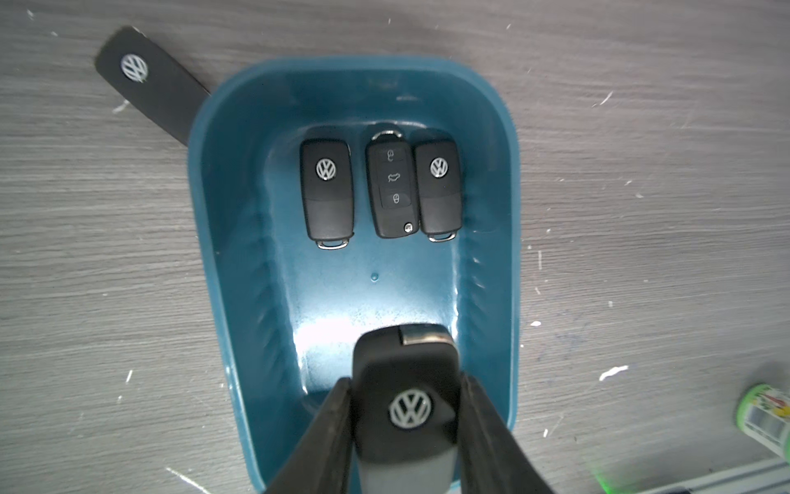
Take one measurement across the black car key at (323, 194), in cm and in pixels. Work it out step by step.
Real size ≈ 3.1 cm
Opposite edges: (302, 196), (352, 192)
Size in the image = √((352 - 302)² + (196 - 192)²) = 50 px
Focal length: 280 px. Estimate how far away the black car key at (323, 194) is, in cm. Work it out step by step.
Depth = focal length × real size / size in the image = 280 × 3.1 / 50 = 17.4 cm
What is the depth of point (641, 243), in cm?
26.4
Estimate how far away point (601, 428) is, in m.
0.293
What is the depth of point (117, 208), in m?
0.176
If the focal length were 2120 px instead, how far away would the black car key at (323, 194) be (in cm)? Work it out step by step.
Depth = focal length × real size / size in the image = 2120 × 3.1 / 50 = 131.4 cm
